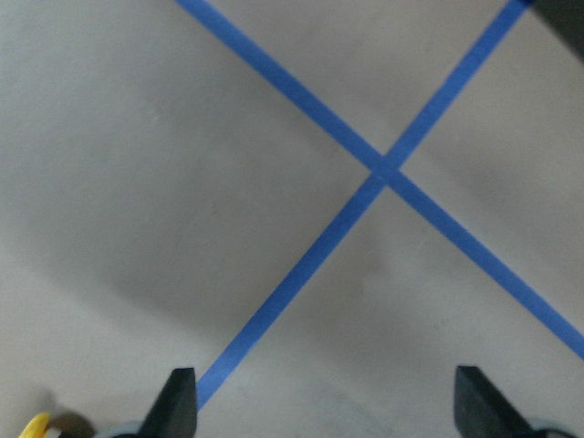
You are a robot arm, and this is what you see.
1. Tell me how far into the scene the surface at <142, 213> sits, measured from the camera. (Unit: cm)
20.0 cm
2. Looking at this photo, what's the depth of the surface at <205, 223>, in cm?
20.3 cm
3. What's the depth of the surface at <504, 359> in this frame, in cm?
22.4 cm
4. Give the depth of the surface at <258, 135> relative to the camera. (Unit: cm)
20.4 cm
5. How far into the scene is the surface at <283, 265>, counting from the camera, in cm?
20.9 cm
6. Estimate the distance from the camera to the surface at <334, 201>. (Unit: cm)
21.0 cm
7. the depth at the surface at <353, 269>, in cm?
21.3 cm
